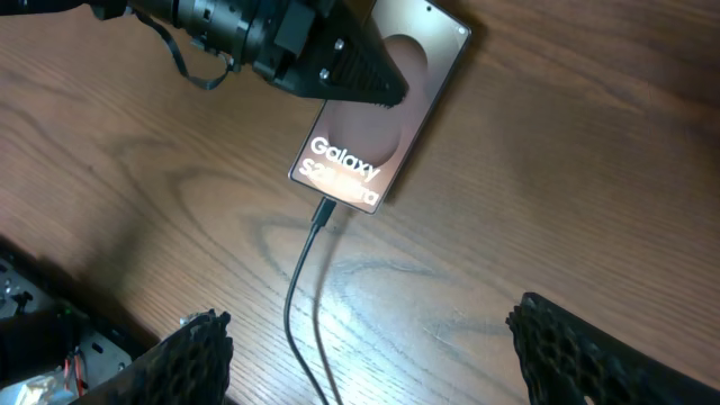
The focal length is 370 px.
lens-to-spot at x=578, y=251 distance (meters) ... 0.281
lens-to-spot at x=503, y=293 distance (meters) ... 0.294
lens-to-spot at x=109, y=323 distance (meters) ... 0.394
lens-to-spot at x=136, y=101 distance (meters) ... 0.409
